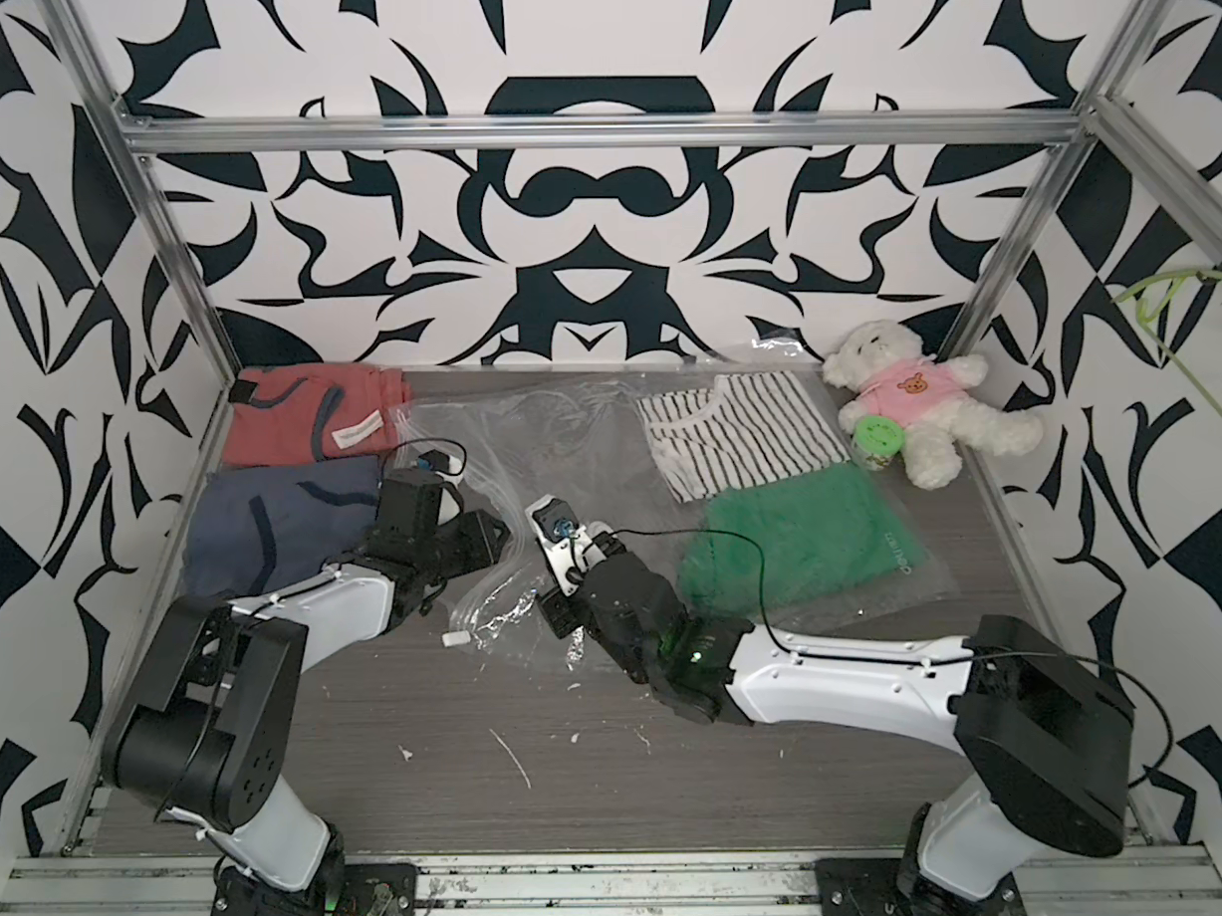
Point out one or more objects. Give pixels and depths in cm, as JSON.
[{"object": "red tank top", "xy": [292, 414], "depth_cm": 113.0}, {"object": "white teddy bear pink shirt", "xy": [892, 375], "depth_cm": 111.7}, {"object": "black white striped shirt", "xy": [736, 431], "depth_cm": 112.8}, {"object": "green folded garment", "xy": [832, 534], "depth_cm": 100.7}, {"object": "aluminium frame crossbar", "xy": [1045, 124], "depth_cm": 93.6}]
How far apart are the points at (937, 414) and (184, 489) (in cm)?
111.3
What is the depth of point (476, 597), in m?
0.798
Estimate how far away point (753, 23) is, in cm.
85.5
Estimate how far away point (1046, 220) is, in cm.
102.0
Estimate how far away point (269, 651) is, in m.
0.478
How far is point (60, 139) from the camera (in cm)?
87.3
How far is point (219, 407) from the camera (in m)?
1.241
